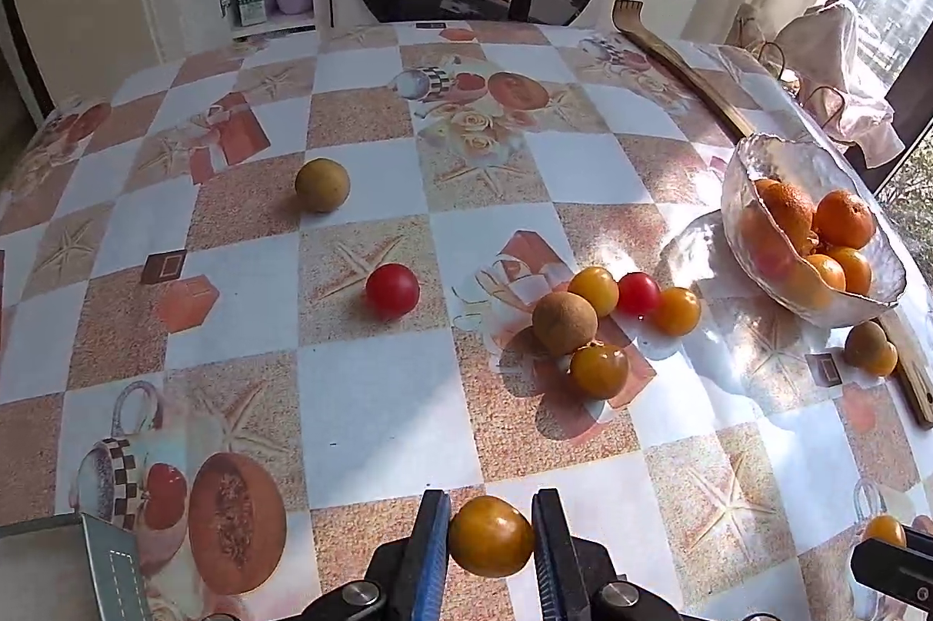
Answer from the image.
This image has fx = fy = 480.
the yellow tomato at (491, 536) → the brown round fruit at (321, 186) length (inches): 7
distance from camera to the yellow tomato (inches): 4
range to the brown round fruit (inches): 8
